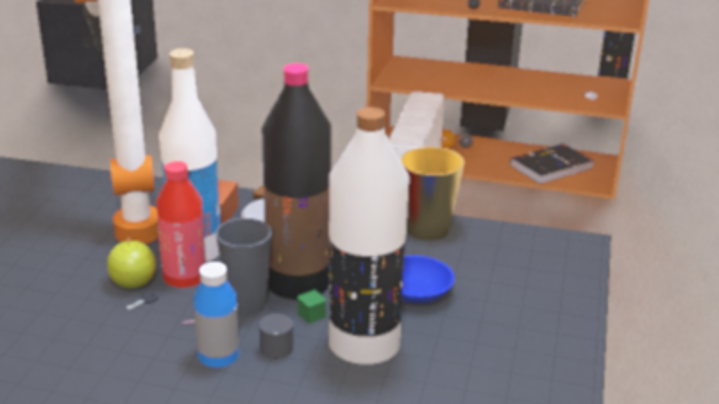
<question>The cup at 245,261 — depth?</question>
<answer>Around 1.24 metres</answer>
<question>Compute the depth of the block at 312,306 in camera coordinates.</question>
<answer>Around 1.27 metres</answer>
<question>the camera and the bottle at 181,227 less than 3.1 metres apart?</question>
<answer>Yes</answer>
<question>So is the surface at 90,176 further from the camera than 4 metres, would you say?</question>
<answer>No</answer>
<question>am i right that the surface at 340,279 is further from camera than the surface at 415,263</question>
<answer>No</answer>
<question>Say how far the bottle at 181,227 is from the cup at 245,261.</question>
<answer>Around 0.12 metres</answer>
<question>So how far away from us is the surface at 349,336 in this picture?</question>
<answer>Around 1.20 metres</answer>
